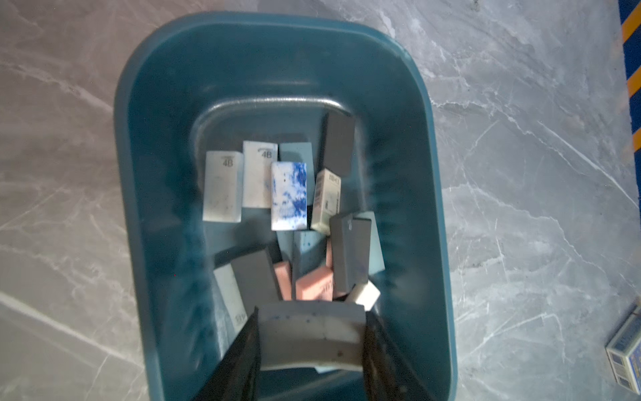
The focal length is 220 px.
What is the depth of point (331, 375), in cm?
18.2
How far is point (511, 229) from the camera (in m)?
0.25
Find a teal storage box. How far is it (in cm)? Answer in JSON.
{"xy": [228, 78], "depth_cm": 14.1}
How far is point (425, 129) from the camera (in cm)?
13.7
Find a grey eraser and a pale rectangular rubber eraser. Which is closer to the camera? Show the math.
Grey eraser: pixel (339, 123), depth ≈ 17.7 cm
Pale rectangular rubber eraser: pixel (288, 173), depth ≈ 15.4 cm
Depths: 15.4 < 17.7
Answer: pale rectangular rubber eraser
